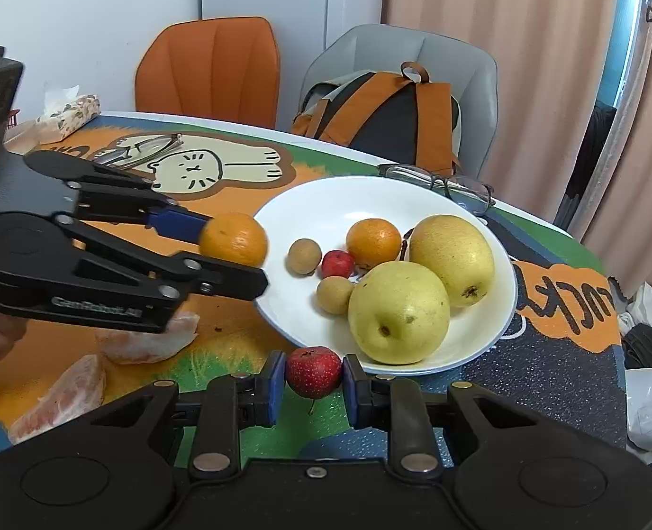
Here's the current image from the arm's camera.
Prompt: Does point (548, 283) or point (105, 209) sit farther from the camera?
Response: point (548, 283)

Prompt: Estimate the camera's range to point (32, 286). Roughly is fine.
Response: about 9 cm

Prompt: How far away does point (467, 416) sit from the point where this was shot? Roughly is fine.
Response: about 7 cm

Prompt: what depth is point (179, 69) at
Roughly is fine.
Response: about 93 cm

Prompt: Which of point (288, 424) and point (355, 124) is at the greater distance from the camera?
Response: point (355, 124)

Prompt: Please give distance of point (179, 69) from point (32, 286). Roughly is fine.
Response: about 111 cm

